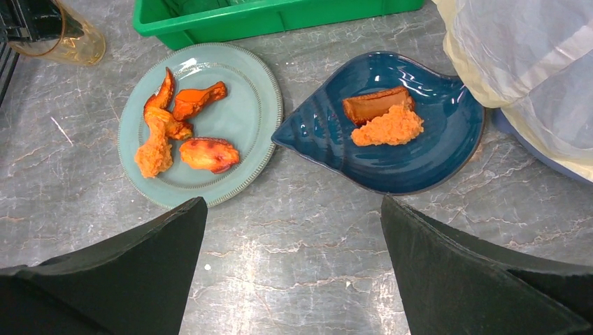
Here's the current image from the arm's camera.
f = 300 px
1. Name the object, the plate at column 241, row 118 or the green tray at column 186, row 22, that is farther from the gripper's fingertips.
green tray
2. Which way, up or down in the image, would the green tray at column 186, row 22 have to slide to end up at the blue dish at column 398, row 170?
down
3. Pretend the robot grabs the blue dish at column 398, row 170 and brings it to the green tray at column 186, row 22. Does the gripper carry it left or right in the frame?
left
